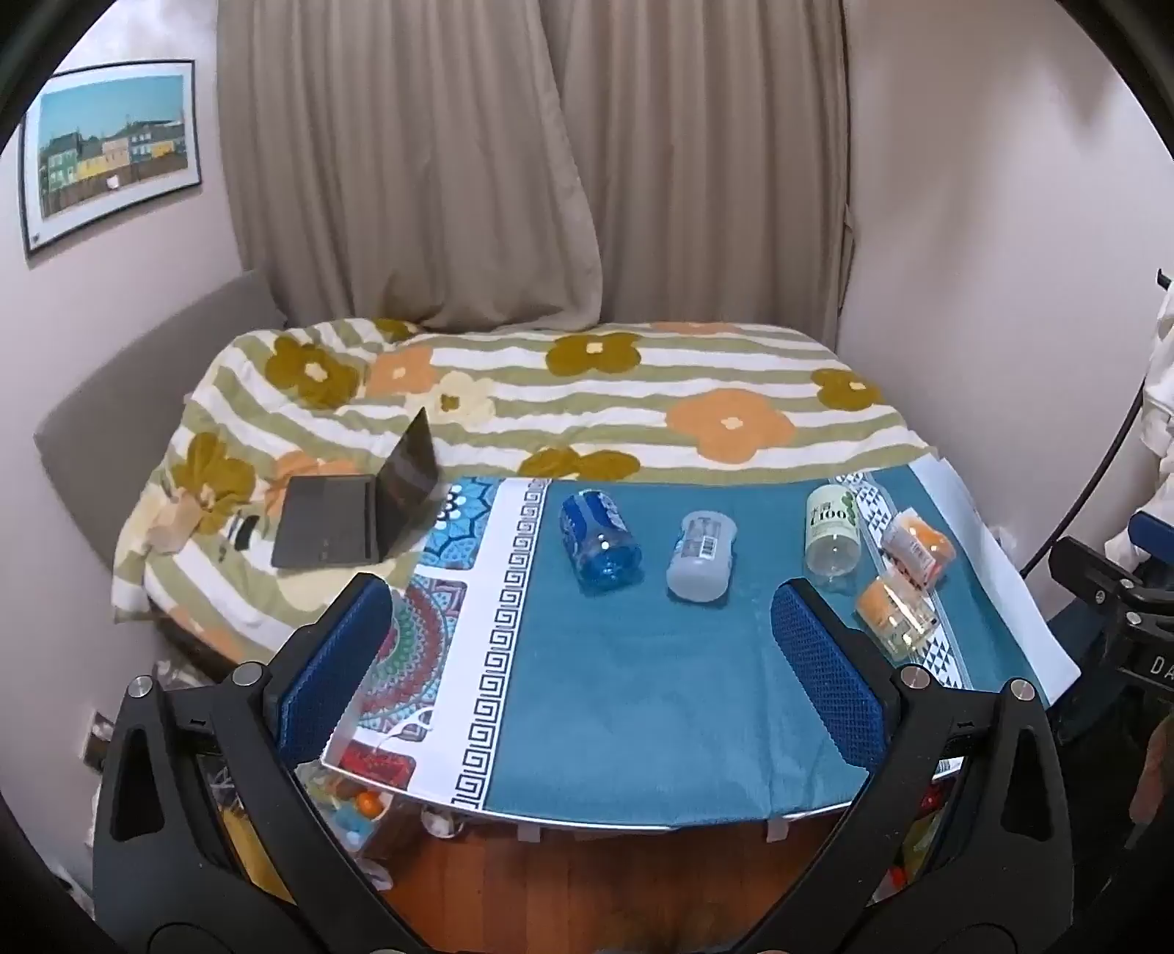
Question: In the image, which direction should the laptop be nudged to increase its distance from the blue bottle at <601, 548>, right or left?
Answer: left

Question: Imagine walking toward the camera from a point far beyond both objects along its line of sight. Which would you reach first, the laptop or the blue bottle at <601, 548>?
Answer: the laptop

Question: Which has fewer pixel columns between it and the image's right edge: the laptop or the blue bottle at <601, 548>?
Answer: the blue bottle

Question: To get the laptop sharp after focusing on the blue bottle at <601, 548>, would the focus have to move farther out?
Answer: yes

